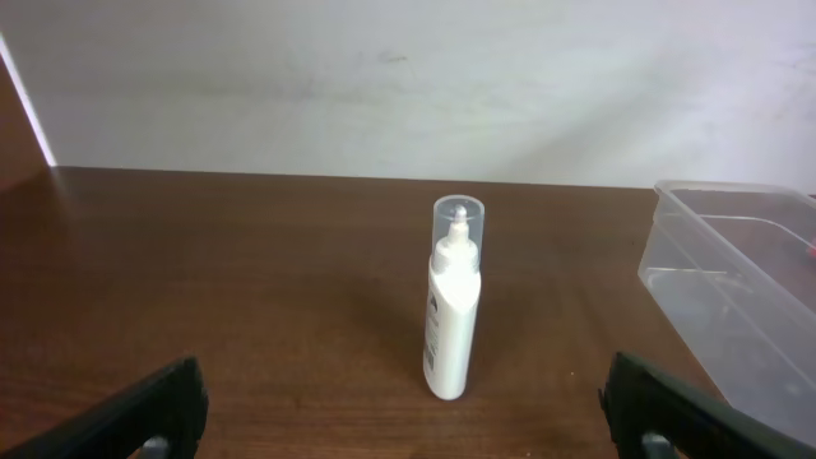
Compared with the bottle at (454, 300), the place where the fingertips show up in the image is lower.
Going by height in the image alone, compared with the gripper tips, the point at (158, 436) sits lower.
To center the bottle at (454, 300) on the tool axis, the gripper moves 0.027 meters right and 0.070 meters down.
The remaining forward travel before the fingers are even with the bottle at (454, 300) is 0.128 meters.
